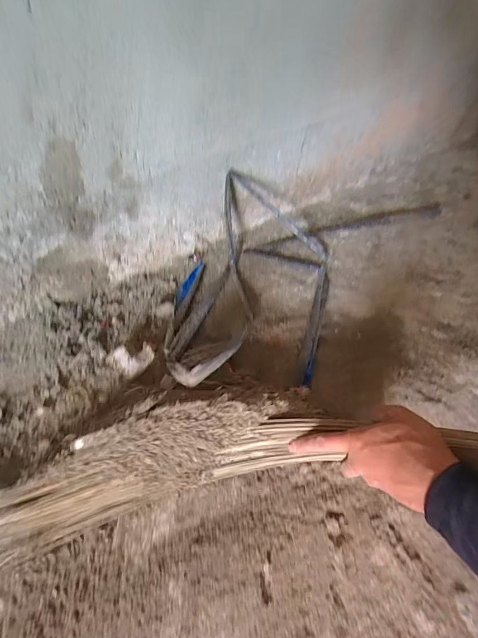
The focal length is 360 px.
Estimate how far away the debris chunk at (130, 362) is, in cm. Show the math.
Edges: (115, 369), (146, 342)
Physical size ≈ 6.5 cm
Apparent size = √((146 − 115)² + (369 − 342)²) = 41 px
Distance = focal length × physical size / apparent size = 360 × 6.5 / 41 = 57.1 cm
